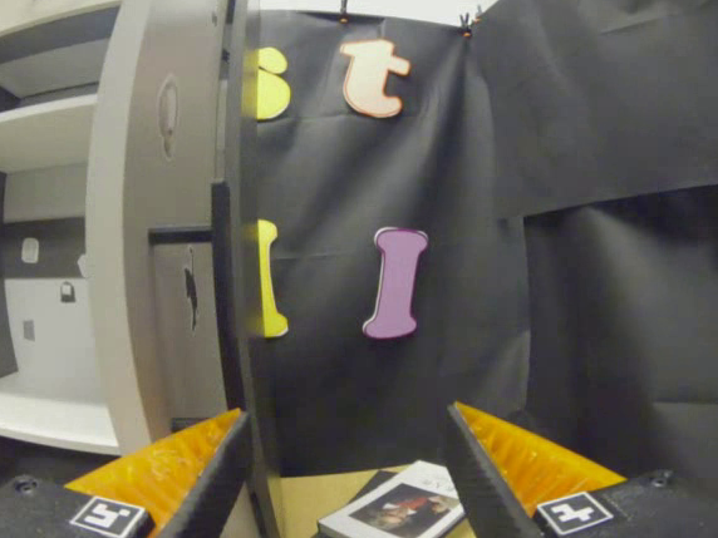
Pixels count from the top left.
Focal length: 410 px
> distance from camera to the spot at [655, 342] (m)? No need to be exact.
About 0.54 m.
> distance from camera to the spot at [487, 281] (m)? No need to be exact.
Roughly 0.99 m from the viewpoint.
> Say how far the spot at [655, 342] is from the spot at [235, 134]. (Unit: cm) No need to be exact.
My estimate is 72 cm.
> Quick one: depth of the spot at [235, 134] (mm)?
362 mm, roughly.
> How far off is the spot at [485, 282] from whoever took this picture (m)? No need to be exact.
Looks like 0.99 m.
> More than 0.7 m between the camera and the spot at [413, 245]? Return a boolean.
True
